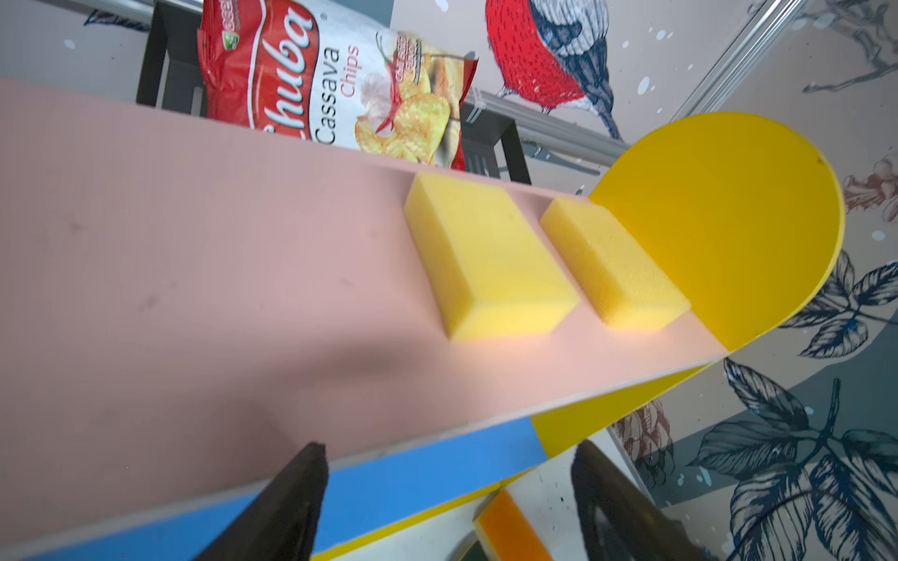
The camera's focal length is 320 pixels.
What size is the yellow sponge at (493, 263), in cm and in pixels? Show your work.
Actual size ≈ 9.7 cm
Edges: (464, 181), (519, 334)
Apparent size = √((519 - 464)² + (334 - 181)²) = 163 px
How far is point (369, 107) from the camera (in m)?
0.331
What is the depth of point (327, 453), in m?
0.106
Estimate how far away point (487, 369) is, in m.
0.156
